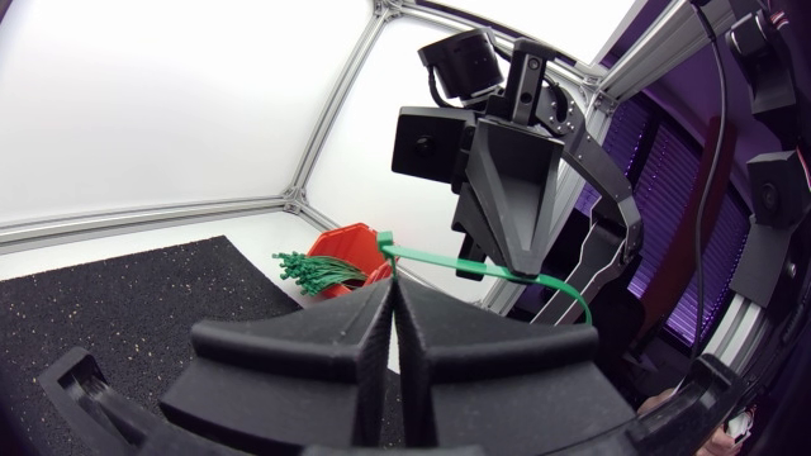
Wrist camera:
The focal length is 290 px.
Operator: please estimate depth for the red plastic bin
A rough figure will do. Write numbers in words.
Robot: Seventy-five centimetres.
